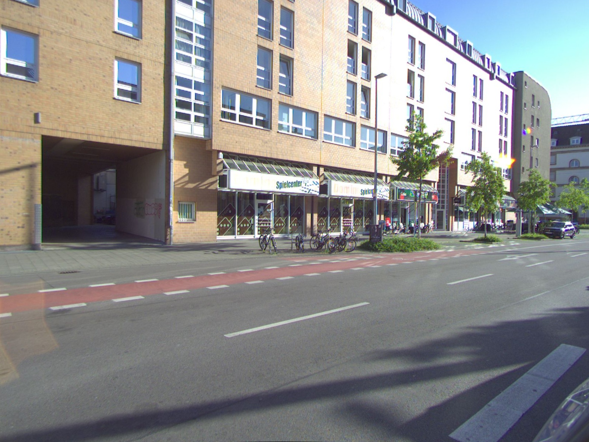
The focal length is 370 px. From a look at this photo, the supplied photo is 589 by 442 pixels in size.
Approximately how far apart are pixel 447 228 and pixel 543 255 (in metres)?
22.0

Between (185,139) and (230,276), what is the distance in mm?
11168

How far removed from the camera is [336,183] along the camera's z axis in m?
24.3

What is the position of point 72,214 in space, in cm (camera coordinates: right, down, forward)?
(-1781, -51, 2882)

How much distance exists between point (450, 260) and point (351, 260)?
372cm

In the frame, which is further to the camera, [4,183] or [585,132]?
[585,132]

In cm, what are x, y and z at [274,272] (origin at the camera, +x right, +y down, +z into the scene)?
(-57, 139, 1029)

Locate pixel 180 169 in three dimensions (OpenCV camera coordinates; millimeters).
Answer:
(-5784, -2469, 18263)

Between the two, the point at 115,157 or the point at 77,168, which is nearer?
the point at 115,157

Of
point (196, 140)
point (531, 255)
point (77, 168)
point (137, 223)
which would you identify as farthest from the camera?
point (77, 168)

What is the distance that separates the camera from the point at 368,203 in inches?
1145

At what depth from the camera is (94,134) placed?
14981 millimetres

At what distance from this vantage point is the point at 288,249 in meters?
16.6

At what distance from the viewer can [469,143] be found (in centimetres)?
3860

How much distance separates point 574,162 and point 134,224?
82617 mm

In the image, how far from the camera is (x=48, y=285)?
7977 millimetres

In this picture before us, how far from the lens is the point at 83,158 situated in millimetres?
21418

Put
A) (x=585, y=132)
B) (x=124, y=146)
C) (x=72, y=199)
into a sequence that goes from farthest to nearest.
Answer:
(x=585, y=132)
(x=72, y=199)
(x=124, y=146)

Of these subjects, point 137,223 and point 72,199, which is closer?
point 137,223

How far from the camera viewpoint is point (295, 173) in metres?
22.0

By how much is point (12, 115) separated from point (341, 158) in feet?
60.0

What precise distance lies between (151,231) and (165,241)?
1768 millimetres

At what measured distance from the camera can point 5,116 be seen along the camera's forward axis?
1303cm
